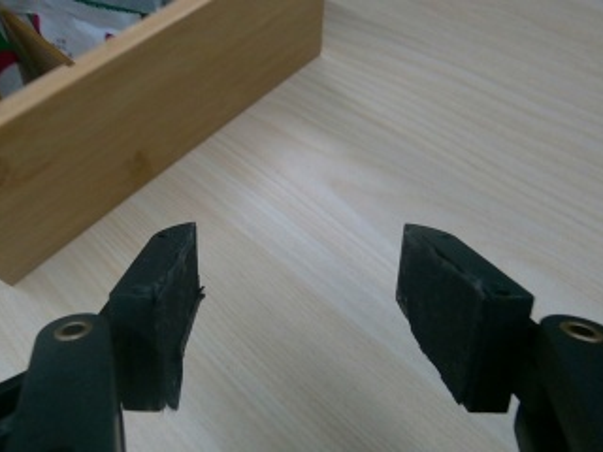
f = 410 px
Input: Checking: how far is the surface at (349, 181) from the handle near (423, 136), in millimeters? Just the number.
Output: Handle not visible.
